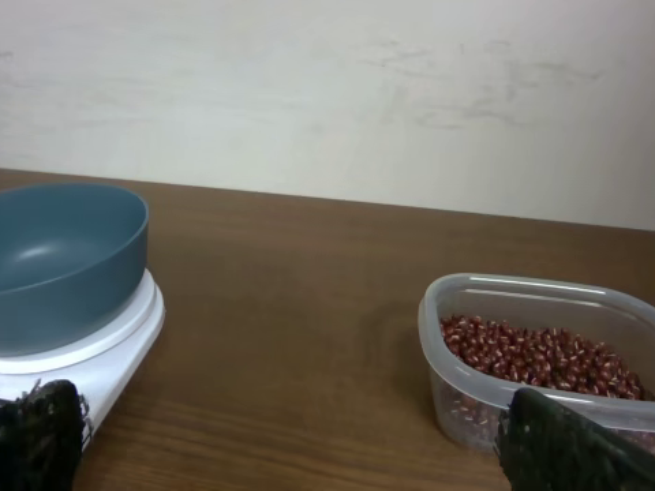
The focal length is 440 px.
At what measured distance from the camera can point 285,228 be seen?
1.793ft

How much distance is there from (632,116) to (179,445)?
1.946ft

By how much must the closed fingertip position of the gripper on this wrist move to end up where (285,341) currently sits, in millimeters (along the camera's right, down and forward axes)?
(-28, 45, 271)

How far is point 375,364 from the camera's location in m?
0.35

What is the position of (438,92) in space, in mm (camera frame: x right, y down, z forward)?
(135, -188, 551)

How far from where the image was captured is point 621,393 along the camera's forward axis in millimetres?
280

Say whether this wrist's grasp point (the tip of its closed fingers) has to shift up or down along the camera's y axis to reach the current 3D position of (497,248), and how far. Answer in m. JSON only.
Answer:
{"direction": "up", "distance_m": 0.031}

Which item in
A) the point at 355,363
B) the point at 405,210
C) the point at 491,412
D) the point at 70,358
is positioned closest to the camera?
the point at 491,412

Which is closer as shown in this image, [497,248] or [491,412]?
[491,412]

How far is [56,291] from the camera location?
0.809ft

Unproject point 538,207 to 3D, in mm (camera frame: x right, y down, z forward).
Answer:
(279, -50, 606)

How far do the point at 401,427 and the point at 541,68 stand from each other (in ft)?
1.46

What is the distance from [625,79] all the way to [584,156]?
0.302ft

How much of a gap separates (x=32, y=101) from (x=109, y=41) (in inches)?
6.40

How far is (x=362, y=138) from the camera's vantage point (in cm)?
58.8

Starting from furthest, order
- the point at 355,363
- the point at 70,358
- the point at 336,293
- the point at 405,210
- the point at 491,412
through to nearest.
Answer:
the point at 405,210, the point at 336,293, the point at 355,363, the point at 70,358, the point at 491,412

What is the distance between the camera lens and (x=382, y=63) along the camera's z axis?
543mm

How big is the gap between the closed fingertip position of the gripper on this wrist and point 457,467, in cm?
22.7

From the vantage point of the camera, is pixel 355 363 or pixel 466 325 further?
pixel 355 363

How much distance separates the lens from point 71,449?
88 mm

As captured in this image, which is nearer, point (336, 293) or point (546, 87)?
point (336, 293)

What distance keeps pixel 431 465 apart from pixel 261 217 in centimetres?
37.1

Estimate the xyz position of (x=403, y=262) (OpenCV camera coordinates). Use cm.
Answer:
(8.2, 1.9, 49.1)

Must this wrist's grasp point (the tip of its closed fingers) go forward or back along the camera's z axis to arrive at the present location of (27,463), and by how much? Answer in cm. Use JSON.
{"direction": "back", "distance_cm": 2.0}

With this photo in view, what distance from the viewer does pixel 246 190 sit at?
642mm

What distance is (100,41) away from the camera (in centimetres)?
56.4

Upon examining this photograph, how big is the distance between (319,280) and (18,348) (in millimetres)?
265
